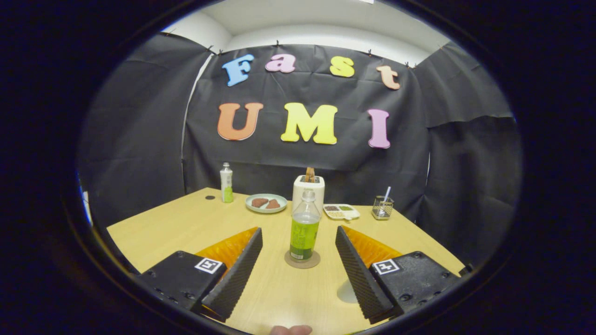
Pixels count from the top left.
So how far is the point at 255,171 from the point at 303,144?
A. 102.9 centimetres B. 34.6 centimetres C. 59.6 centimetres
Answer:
B
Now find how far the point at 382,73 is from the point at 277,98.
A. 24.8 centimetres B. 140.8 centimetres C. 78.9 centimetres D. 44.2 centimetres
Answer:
C
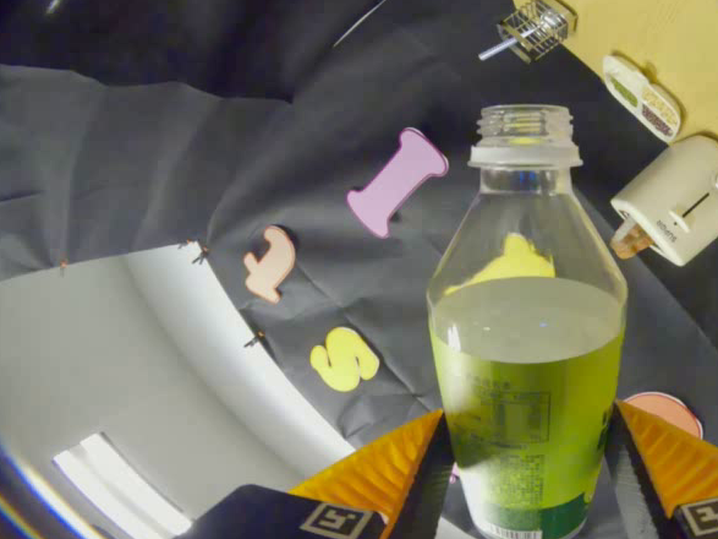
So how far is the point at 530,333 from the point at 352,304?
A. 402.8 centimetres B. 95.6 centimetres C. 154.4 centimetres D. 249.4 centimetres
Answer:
B
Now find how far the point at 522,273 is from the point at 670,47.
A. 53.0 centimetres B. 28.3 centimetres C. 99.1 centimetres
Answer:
A
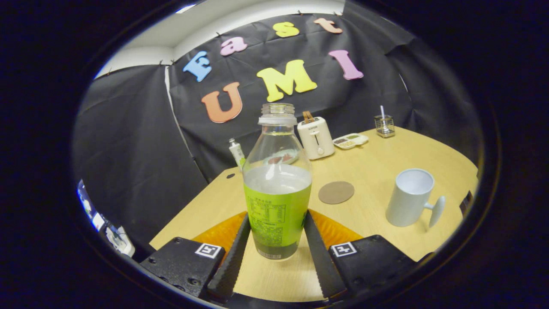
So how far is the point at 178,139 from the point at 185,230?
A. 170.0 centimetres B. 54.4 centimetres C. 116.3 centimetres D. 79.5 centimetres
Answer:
D
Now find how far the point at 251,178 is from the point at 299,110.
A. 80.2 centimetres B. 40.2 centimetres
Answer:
A
